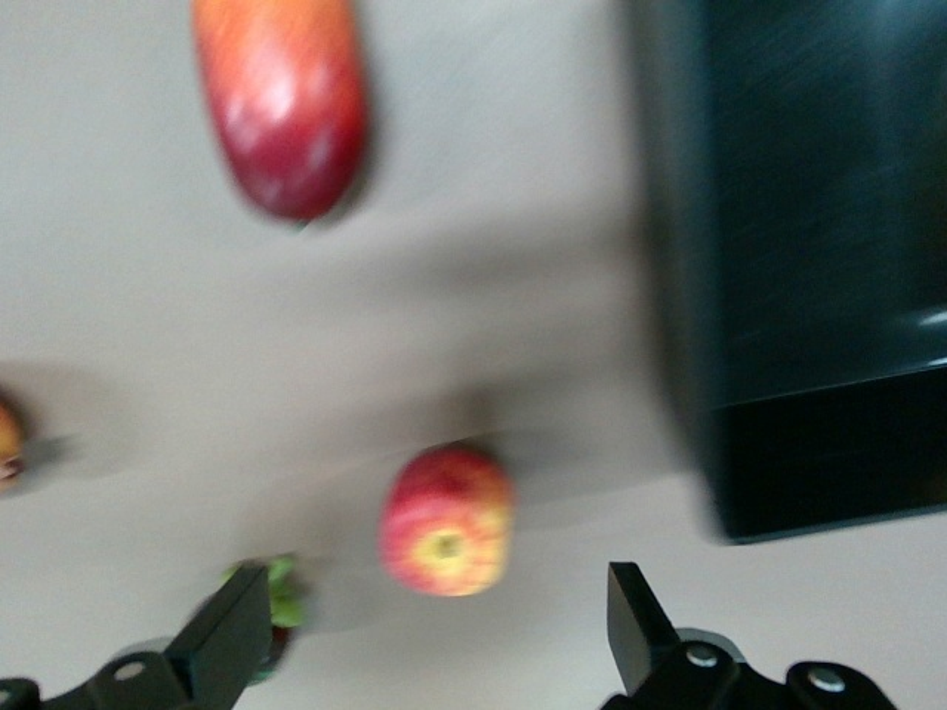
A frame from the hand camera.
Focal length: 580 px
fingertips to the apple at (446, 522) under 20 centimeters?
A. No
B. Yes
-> B. Yes
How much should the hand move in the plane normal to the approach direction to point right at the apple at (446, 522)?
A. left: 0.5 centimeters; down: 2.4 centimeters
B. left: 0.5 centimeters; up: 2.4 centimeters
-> A. left: 0.5 centimeters; down: 2.4 centimeters
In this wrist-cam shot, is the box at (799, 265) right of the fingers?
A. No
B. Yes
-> B. Yes
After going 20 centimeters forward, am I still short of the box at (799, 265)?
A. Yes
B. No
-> B. No
